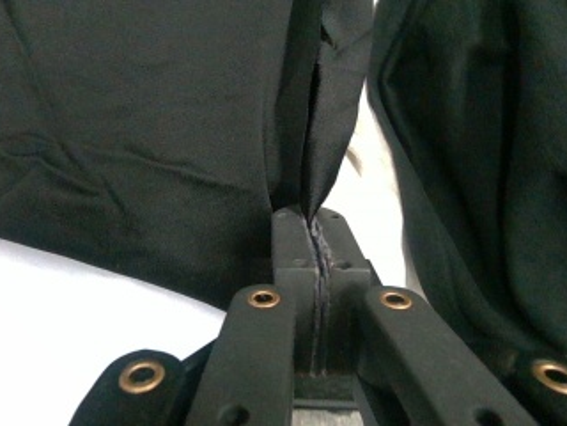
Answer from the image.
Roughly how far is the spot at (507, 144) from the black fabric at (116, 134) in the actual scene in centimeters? 21.5 centimetres
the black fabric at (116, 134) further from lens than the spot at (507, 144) no
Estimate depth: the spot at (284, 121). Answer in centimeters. 16.5 centimetres
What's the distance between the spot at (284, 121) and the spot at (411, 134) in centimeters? 13.0 centimetres
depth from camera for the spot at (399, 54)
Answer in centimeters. 25.8 centimetres
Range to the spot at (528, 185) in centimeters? 21.8 centimetres
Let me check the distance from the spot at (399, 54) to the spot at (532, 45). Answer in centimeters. 7.6 centimetres
